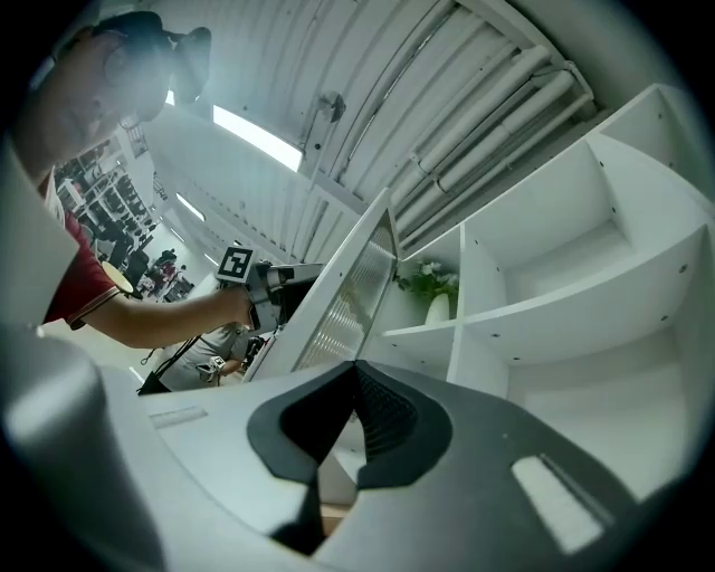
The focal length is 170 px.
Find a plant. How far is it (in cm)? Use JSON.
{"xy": [428, 283], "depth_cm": 54.8}
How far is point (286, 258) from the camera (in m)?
3.017
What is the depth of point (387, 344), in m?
0.476
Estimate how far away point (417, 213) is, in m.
1.066
